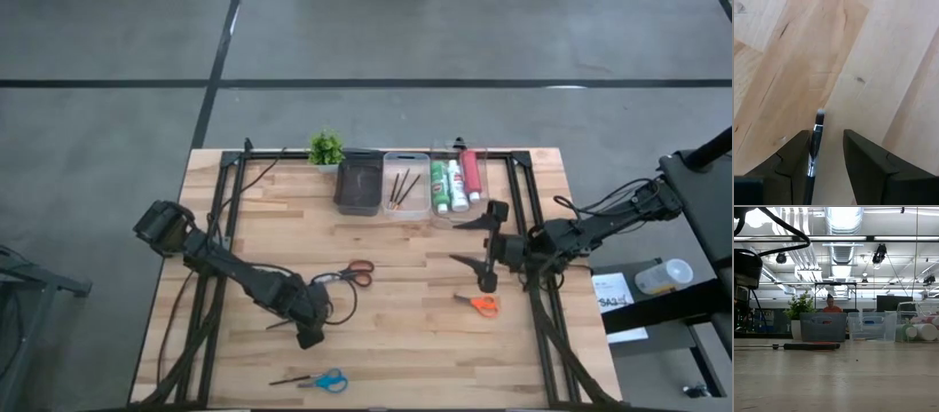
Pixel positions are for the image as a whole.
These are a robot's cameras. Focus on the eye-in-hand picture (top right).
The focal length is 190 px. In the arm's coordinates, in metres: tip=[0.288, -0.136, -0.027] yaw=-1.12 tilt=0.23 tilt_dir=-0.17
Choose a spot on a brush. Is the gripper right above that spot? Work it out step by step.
Brush: pixel (814, 144)
Where the gripper would land: (827, 136)
Offset right in the image ≈ -0.008 m
Offset up in the image ≈ -0.001 m
Image right, in the arm's axes = (cos(yaw), sin(yaw)) = (cos(-1.12), sin(-1.12)) = (0.436, -0.900)
Image up, in the arm's axes = (-sin(yaw), cos(yaw)) = (0.900, 0.436)
Move = offset right × image right + offset up × image up = -0.008 × (0.436, -0.900) + (-0.001) × (0.900, 0.436) = (-0.004, 0.007) m
New position = tip + move = (0.288, -0.136) + (-0.004, 0.007) = (0.284, -0.129) m
Distance to move = √((-0.004)² + 0.007²) = 0.008 m
Lined up (within 0.02 m)? 0.008 < 0.02, so yes
